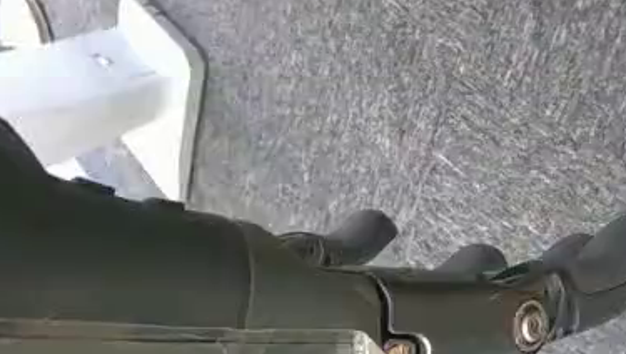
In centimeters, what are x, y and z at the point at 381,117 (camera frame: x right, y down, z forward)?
(9.1, -7.6, 93.0)

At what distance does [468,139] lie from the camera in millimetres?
816

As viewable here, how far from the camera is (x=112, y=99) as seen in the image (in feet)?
4.04

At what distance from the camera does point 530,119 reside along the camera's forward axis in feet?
2.41

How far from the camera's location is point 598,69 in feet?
2.14

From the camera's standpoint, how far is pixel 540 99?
718 millimetres

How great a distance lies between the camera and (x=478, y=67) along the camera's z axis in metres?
0.78

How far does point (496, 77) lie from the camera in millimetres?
759

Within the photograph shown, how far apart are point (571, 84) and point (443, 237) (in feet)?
0.93

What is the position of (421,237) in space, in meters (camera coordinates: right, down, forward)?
(0.141, 0.078, 0.924)

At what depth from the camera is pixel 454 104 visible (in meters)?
0.82

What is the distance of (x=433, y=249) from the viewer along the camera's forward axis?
91.0 cm

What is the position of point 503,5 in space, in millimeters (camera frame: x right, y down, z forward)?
(199, -179, 727)
